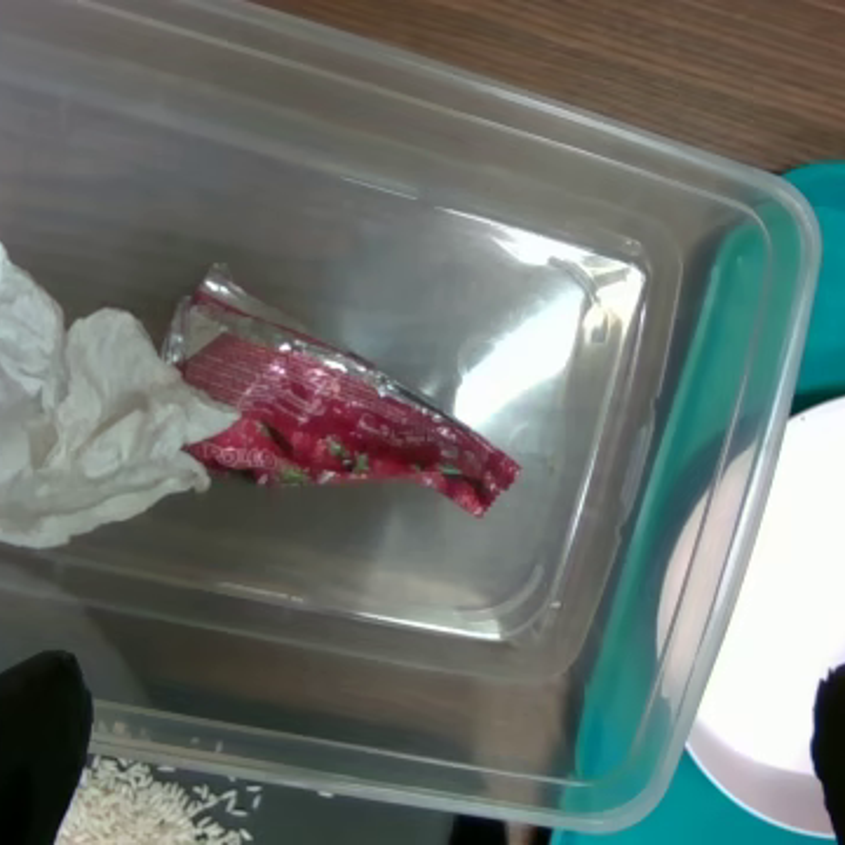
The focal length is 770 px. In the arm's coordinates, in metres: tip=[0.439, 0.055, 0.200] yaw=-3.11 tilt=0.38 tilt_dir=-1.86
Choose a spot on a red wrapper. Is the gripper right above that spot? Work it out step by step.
Red wrapper: at (336, 426)
Where the gripper would land: (389, 476)
Gap right in the image ≈ -0.018 m
Gap up in the image ≈ 0.018 m
Image right, in the arm's axes = (cos(yaw), sin(yaw)) = (cos(-3.11), sin(-3.11)) = (-1.000, -0.032)
Image up, in the arm's axes = (-sin(yaw), cos(yaw)) = (0.032, -1.000)
Move = gap right * image right + gap up * image up = -0.018 * (-1.000, -0.032) + 0.018 * (0.032, -1.000) = (0.019, -0.017) m
Target = tip + move = (0.439, 0.055) + (0.019, -0.017) = (0.458, 0.038) m
Distance to move = sqrt(0.019^2 + (-0.017)^2) = 0.025 m
Lined up (within 0.02 m)? 0.025 >= 0.02, so no
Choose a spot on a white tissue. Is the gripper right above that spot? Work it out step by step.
White tissue: at (85, 414)
Where the gripper would land: (389, 476)
Gap right in the image ≈ -0.095 m
Gap up in the image ≈ 0.023 m
Image right, in the arm's axes = (cos(yaw), sin(yaw)) = (cos(-3.11), sin(-3.11)) = (-1.000, -0.032)
Image up, in the arm's axes = (-sin(yaw), cos(yaw)) = (0.032, -1.000)
Move = gap right * image right + gap up * image up = -0.095 * (-1.000, -0.032) + 0.023 * (0.032, -1.000) = (0.096, -0.020) m
Target = tip + move = (0.439, 0.055) + (0.096, -0.020) = (0.535, 0.035) m
Distance to move = sqrt(0.096^2 + (-0.020)^2) = 0.098 m
Lined up (within 0.02 m)? 0.098 >= 0.02, so no
